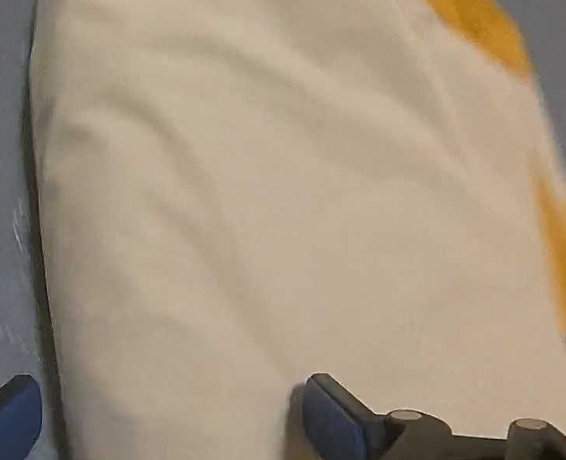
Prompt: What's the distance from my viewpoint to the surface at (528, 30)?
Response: approx. 25.1 inches

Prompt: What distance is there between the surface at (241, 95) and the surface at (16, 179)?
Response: approx. 4.4 inches

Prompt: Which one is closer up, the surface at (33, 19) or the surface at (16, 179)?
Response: the surface at (16, 179)

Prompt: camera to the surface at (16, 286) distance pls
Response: approx. 8.4 inches

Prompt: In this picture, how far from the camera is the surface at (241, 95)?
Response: approx. 7.5 inches

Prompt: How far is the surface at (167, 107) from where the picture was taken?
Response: approx. 6.8 inches

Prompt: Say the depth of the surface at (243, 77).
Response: approx. 7.6 inches

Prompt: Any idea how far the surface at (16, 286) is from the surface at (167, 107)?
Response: approx. 4.0 inches

